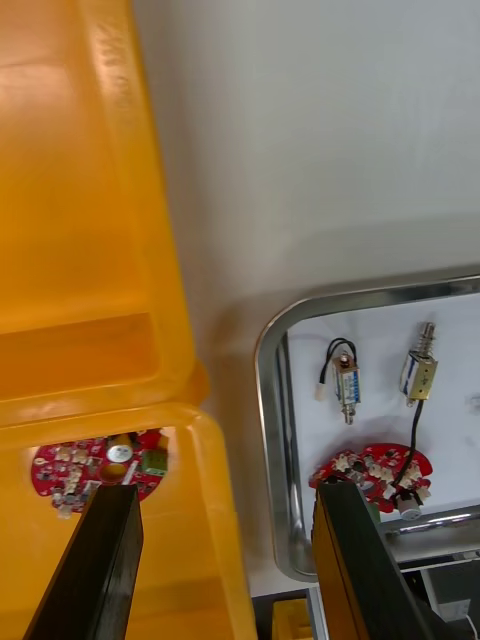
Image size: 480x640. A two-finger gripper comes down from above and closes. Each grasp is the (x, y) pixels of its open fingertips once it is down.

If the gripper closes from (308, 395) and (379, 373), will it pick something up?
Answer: Yes

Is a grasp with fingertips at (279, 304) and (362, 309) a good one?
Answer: No

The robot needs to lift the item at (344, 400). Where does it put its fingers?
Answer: [[317, 387], [367, 381]]

